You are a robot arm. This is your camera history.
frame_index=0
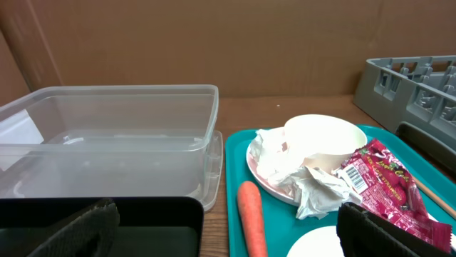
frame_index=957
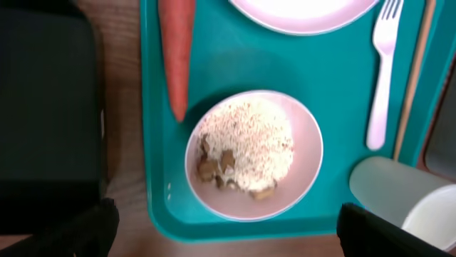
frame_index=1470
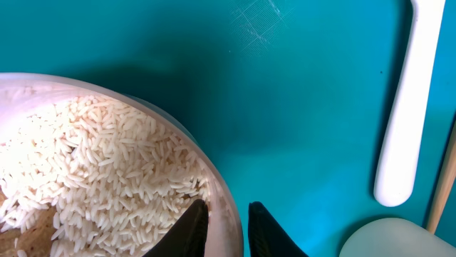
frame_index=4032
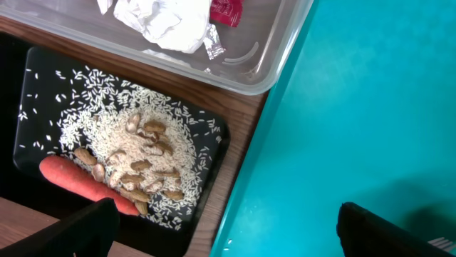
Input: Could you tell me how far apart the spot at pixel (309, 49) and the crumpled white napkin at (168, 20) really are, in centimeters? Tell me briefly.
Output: Estimated: 14.5 cm.
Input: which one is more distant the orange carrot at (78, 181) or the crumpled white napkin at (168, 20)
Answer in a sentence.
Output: The orange carrot sits farther back.
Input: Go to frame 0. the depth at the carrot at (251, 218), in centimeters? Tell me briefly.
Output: Around 26.1 cm.
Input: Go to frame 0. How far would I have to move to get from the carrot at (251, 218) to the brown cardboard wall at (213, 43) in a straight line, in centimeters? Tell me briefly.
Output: 42.4 cm
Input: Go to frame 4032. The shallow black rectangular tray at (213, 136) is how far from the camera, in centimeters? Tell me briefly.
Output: 27.2 cm, roughly.
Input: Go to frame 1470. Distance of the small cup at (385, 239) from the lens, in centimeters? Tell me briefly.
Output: Looks like 12.8 cm.
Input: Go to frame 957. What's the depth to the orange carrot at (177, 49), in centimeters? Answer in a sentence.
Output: It's about 18.4 cm away.
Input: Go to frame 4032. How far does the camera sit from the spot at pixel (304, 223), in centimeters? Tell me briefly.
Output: Close to 28.7 cm.
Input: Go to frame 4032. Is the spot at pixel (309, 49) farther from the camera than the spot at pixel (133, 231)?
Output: nope
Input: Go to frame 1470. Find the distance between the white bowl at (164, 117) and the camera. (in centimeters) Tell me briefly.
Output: 10.7 cm from the camera.
